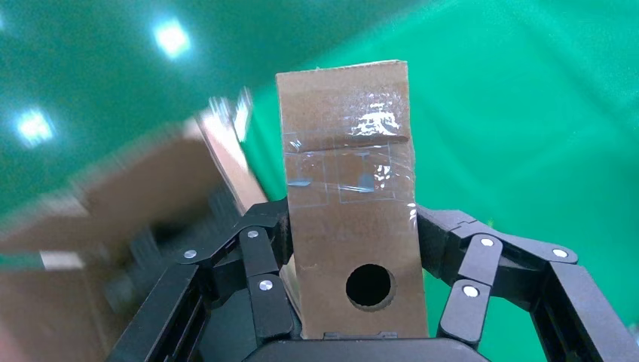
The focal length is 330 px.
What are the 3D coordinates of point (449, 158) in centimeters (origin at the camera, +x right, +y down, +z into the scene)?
(19.6, -4.0, 49.6)

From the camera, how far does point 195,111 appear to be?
512 millimetres

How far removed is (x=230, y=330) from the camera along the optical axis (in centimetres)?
46.8

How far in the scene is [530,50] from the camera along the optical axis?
19.99 inches

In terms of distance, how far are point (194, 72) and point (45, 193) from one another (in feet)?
0.960

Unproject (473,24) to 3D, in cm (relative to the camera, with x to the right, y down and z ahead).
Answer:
(24.3, -25.5, 51.6)

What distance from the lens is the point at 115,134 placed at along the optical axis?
1.660 ft

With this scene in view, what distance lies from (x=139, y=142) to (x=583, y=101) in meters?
0.684

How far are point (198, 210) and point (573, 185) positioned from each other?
562 millimetres

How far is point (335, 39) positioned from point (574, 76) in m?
0.374

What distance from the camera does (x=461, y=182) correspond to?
49.3 cm

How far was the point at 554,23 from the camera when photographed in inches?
20.14

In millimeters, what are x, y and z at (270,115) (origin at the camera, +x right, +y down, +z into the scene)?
(-77, -108, 506)

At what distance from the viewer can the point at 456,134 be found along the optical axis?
1.629 ft

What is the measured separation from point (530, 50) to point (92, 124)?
69.5 centimetres

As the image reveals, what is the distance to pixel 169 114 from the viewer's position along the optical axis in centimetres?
51.0

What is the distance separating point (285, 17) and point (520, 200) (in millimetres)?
464

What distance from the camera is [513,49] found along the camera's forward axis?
509mm
